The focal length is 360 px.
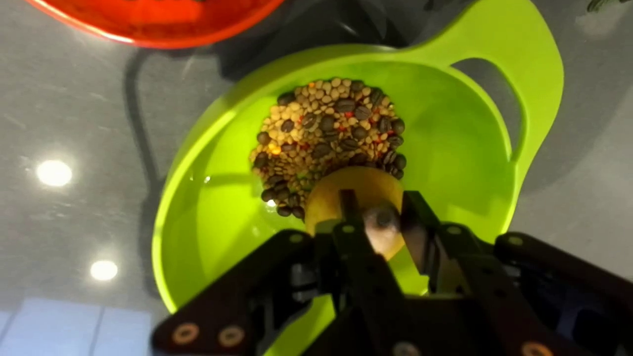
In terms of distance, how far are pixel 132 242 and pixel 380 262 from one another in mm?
206

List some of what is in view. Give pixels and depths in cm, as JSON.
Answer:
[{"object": "pear", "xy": [364, 181], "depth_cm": 20.1}, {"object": "green bowl", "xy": [459, 133], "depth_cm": 20.9}]

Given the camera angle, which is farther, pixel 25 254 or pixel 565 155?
pixel 565 155

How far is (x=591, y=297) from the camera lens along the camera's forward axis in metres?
0.098

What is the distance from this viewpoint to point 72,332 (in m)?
0.272

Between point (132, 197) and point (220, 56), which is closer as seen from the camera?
point (220, 56)

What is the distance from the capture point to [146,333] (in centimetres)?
29.1

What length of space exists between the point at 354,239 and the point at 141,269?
0.659ft

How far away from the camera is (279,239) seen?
0.386 feet

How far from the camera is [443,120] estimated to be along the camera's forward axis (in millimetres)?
212

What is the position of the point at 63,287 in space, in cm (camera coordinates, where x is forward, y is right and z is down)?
(25.1, -17.6, 7.5)

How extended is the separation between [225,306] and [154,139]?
158 millimetres

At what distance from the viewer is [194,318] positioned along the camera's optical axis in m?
0.085

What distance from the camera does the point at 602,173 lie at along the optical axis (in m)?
0.350

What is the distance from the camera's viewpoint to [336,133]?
22.4 cm

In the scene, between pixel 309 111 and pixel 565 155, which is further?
pixel 565 155

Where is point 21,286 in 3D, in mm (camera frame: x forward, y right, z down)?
(242, -198, 72)

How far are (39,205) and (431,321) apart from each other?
0.236 m
